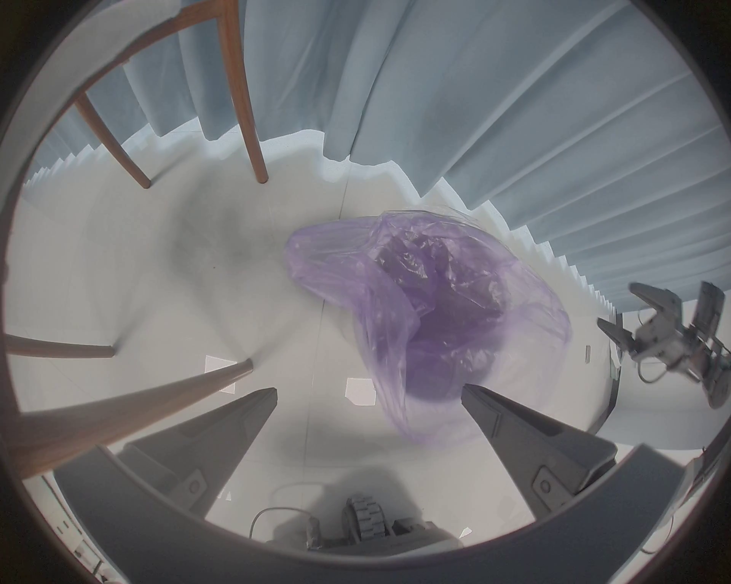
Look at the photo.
**Question:** Depth reading at the spot at column 510, row 205? Tell me briefly.
**Answer:** Roughly 51.5 centimetres from the viewpoint.

**Question:** Range to the spot at column 326, row 351? Tell me briefly.
**Answer:** Around 39.0 centimetres.

**Question:** What's the distance to the spot at column 267, row 214 from the camera position? Answer in a sentence.
**Answer:** That's 39.4 centimetres.

**Question:** Between the spot at column 316, row 162 and the spot at column 267, row 214, what's the distance? Tell me briefly.
**Answer:** Looks like 19.3 centimetres.

**Question:** What's nearer the camera in this picture, the spot at column 316, row 162 or the spot at column 229, row 183? Answer in a sentence.
**Answer:** That's the spot at column 229, row 183.

**Question:** please estimate depth for the spot at column 220, row 300
Answer in a sentence.
**Answer:** It's roughly 34.3 centimetres from the lens.

**Question:** Please determine how far apart the spot at column 220, row 300 and the spot at column 268, row 431 are. Answer in a sentence.
**Answer:** It's about 28.8 centimetres.

**Question:** Is the spot at column 268, row 431 less than 16 centimetres from the camera?
**Answer:** No

